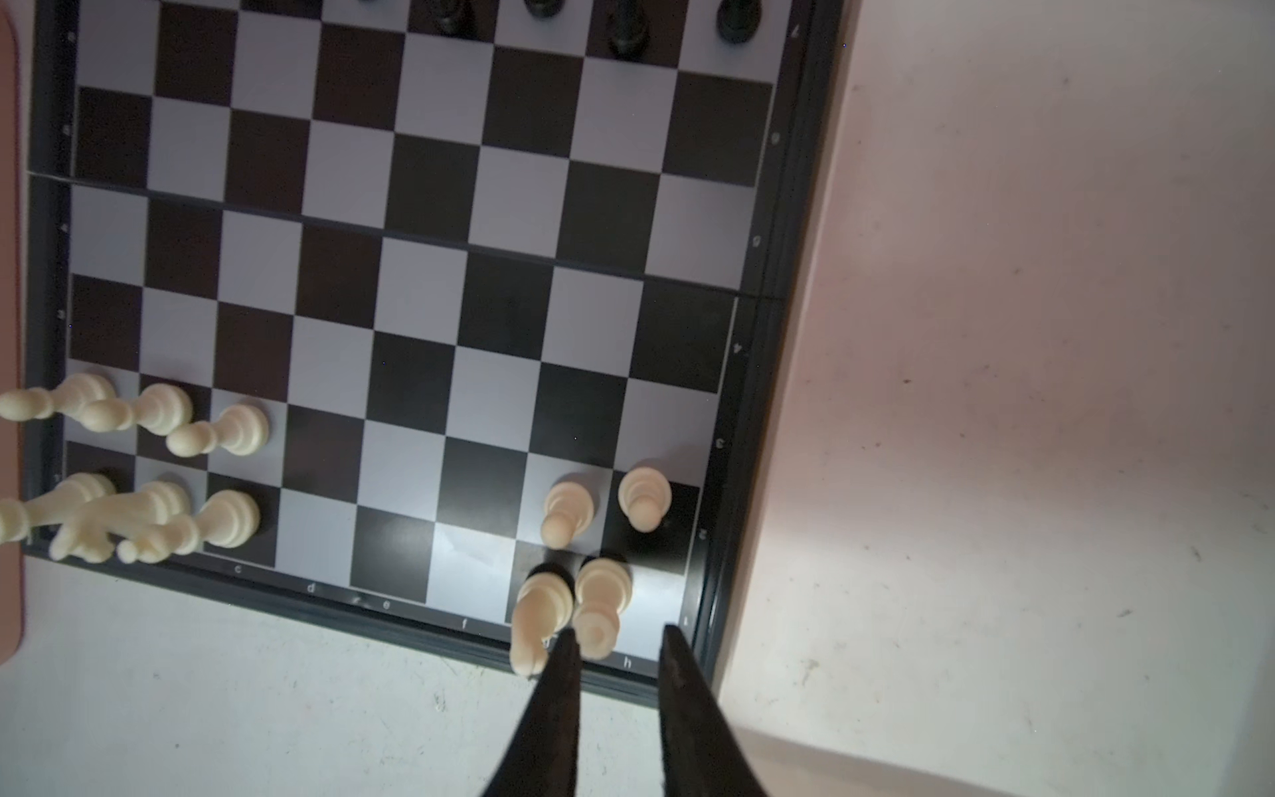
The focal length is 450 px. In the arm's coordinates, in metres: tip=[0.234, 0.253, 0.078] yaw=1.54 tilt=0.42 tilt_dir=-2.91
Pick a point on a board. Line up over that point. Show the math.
Board: at (445, 244)
Going straight down, the gripper lands at: (626, 563)
Error right in the picture ≈ -0.056 m
Error up in the picture ≈ 0.092 m
Picture right, in the arm's axes = (cos(yaw), sin(yaw)) = (cos(1.54), sin(1.54)) = (0.031, 1.000)
Picture up, in the arm's axes = (-sin(yaw), cos(yaw)) = (-1.000, 0.031)
Move = error right × picture right + error up × picture up = -0.056 × (0.031, 1.000) + 0.092 × (-1.000, 0.031) = (-0.094, -0.053) m
Goal = tip + move = (0.234, 0.253) + (-0.094, -0.053) = (0.140, 0.200) m
Length of the move = √((-0.094)² + (-0.053)²) = 0.108 m
Lined up already (within 0.02 m)? 0.108 ≥ 0.02, so no
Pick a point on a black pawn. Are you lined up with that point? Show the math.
Black pawn: at (737, 26)
Going straight down, the gripper lands at: (626, 563)
Error right in the picture ≈ 0.032 m
Error up in the picture ≈ 0.144 m
Picture right, in the arm's axes = (cos(yaw), sin(yaw)) = (cos(1.54), sin(1.54)) = (0.031, 1.000)
Picture up, in the arm's axes = (-sin(yaw), cos(yaw)) = (-1.000, 0.031)
Move = error right × picture right + error up × picture up = 0.032 × (0.031, 1.000) + 0.144 × (-1.000, 0.031) = (-0.143, 0.036) m
Goal = tip + move = (0.234, 0.253) + (-0.143, 0.036) = (0.091, 0.289) m
Length of the move = √((-0.143)² + 0.036²) = 0.147 m
Lined up (within 0.02 m)? 0.147 ≥ 0.02, so no
